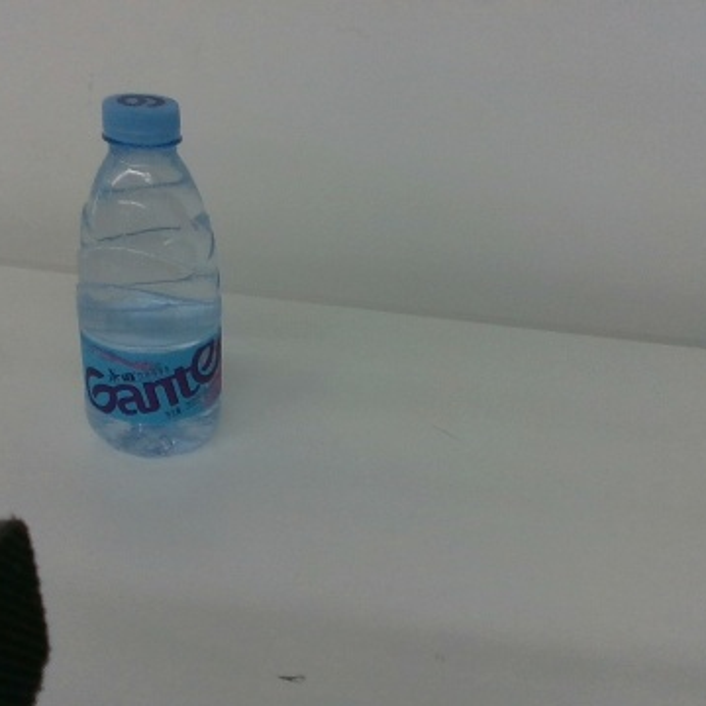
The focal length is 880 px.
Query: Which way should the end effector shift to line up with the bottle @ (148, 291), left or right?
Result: left
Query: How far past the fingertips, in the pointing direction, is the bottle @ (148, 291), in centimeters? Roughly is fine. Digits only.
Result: 27
